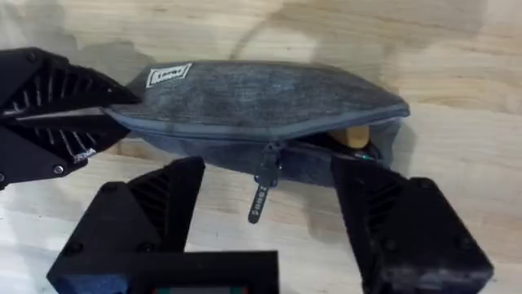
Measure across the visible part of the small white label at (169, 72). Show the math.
Physical size ≈ 3.7 cm
Edges: (147, 79), (189, 67)
Apparent size = √((189 - 147)² + (79 - 67)²) = 44 px
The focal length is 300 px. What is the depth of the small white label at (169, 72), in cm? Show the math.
Distance from the camera = focal length · physical size / apparent size = 300 · 3.7 / 44 = 25.2 cm
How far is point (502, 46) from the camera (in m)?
0.236
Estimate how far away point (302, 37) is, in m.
0.256
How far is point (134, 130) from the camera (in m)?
0.206
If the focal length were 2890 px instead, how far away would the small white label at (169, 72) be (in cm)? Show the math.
Distance from the camera = focal length · physical size / apparent size = 2890 · 3.7 / 44 = 243.0 cm
